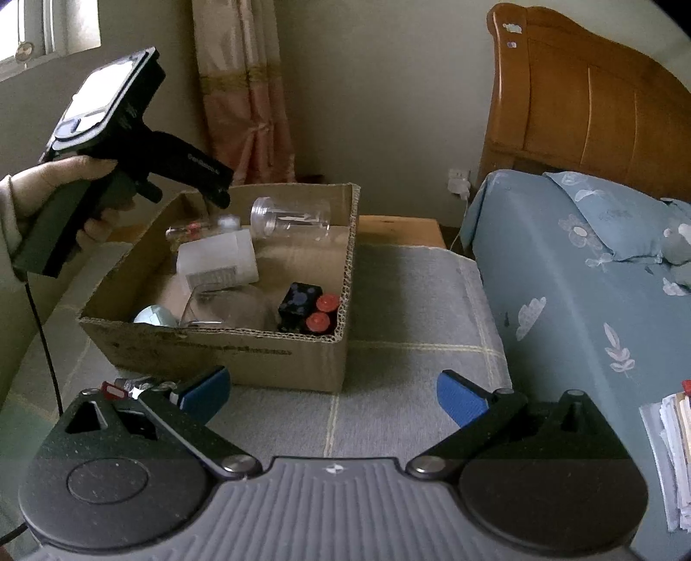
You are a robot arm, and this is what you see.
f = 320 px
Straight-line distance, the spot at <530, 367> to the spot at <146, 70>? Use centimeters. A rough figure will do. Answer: Best guess: 76 cm.
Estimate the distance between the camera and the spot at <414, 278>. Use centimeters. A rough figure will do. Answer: Estimated at 37 cm.
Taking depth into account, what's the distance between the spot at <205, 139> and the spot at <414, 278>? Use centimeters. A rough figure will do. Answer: My estimate is 83 cm.
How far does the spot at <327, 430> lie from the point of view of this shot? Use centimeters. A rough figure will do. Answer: Estimated at 24 cm.
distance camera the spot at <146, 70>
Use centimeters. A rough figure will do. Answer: 15 cm from the camera.
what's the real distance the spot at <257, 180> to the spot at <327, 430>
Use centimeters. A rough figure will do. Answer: Roughly 81 cm.
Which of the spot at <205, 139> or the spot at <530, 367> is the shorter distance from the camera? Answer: The spot at <530, 367> is the nearer one.
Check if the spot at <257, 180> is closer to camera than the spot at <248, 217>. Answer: no
